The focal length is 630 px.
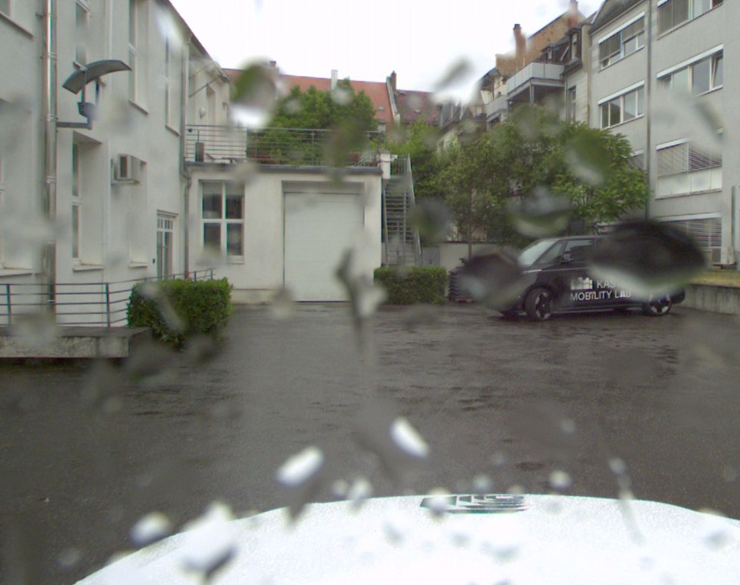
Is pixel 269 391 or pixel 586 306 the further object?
pixel 269 391

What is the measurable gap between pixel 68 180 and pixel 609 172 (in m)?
18.8

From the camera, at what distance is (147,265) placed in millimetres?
16242

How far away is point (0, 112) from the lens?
1043cm

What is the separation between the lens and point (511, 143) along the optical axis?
25.5 metres

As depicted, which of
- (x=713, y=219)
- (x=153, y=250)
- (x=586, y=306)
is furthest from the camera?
(x=713, y=219)

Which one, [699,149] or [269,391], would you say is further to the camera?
[699,149]

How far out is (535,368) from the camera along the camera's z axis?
7678 mm

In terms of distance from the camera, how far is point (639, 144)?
26753 mm

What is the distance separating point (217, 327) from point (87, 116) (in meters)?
5.32

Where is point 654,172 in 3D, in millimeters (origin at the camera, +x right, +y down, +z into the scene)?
(12382, -5133, 25674)

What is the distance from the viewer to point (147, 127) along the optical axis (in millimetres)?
15968

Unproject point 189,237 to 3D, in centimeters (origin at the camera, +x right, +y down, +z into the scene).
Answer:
(-507, -163, 1952)

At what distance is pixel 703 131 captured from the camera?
2236cm

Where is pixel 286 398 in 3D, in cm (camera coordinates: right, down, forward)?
(-233, 314, 2009)

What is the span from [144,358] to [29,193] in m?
3.98

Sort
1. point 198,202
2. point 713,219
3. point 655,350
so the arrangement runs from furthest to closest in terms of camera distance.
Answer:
point 713,219
point 198,202
point 655,350

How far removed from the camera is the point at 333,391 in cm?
2019

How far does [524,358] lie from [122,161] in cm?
947

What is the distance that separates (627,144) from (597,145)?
1.26 metres

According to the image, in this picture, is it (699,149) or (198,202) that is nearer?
(198,202)

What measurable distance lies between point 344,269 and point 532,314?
8.01 meters

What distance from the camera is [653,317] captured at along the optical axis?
44.2ft
